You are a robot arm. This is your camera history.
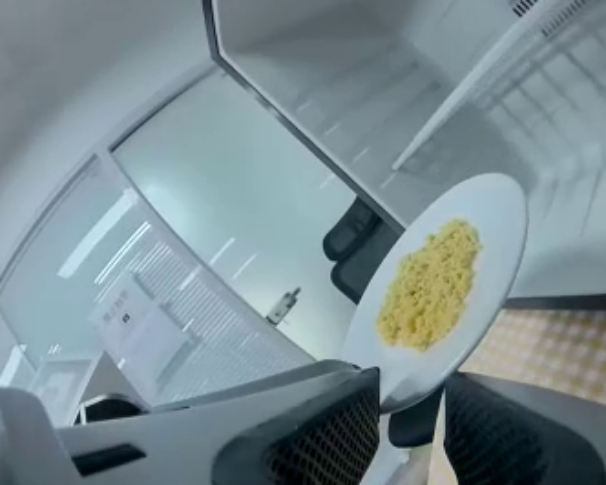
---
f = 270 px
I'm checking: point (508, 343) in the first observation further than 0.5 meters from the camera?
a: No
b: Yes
a
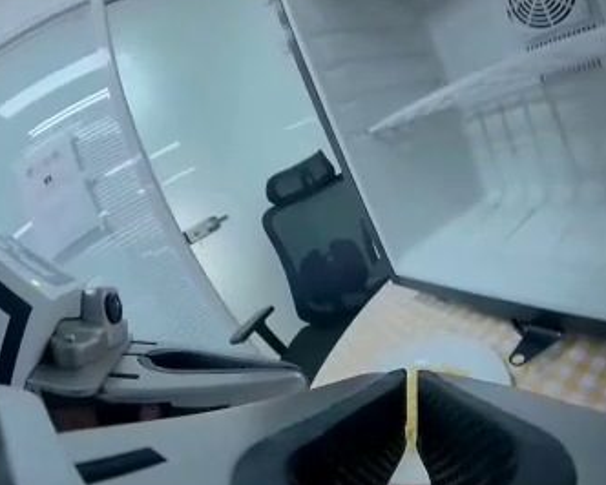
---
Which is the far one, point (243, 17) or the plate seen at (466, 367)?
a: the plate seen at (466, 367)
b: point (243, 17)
b
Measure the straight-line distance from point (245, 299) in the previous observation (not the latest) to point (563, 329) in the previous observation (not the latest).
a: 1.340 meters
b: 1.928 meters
a
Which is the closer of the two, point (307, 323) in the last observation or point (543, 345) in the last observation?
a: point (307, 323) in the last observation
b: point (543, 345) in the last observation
b
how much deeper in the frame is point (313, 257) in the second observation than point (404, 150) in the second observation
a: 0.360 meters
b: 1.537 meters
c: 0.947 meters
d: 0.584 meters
c
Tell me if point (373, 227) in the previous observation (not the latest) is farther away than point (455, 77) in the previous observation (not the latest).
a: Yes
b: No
a
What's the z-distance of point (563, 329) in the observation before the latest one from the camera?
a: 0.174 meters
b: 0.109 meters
a
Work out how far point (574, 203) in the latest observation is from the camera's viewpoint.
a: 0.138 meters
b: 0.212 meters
b
